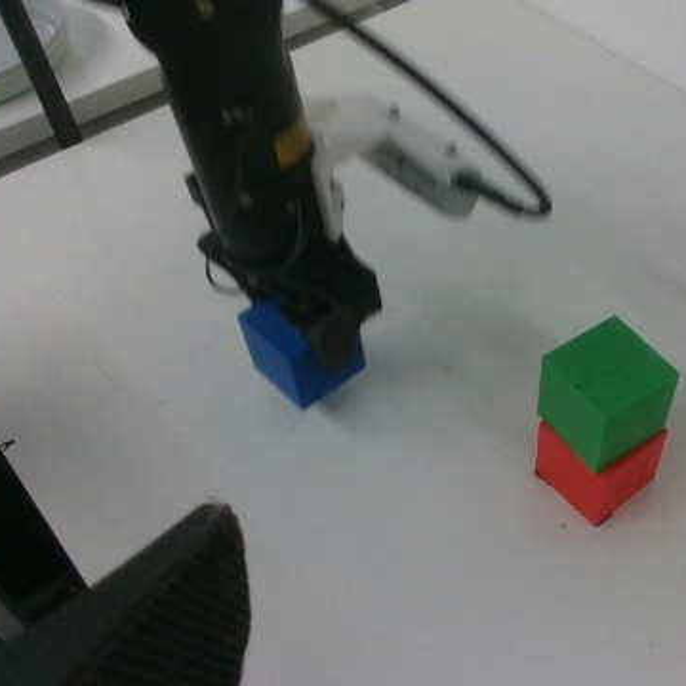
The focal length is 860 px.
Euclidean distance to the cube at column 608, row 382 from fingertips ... 0.306 m
